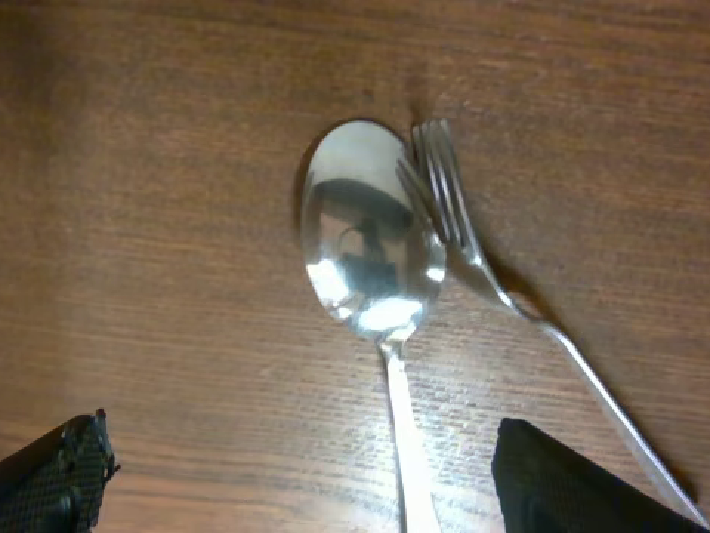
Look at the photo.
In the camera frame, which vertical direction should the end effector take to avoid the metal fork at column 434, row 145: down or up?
Down.

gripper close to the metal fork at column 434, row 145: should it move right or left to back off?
Left.

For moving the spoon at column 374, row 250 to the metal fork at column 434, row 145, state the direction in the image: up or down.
Up.

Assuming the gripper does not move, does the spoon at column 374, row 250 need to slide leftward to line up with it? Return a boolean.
True

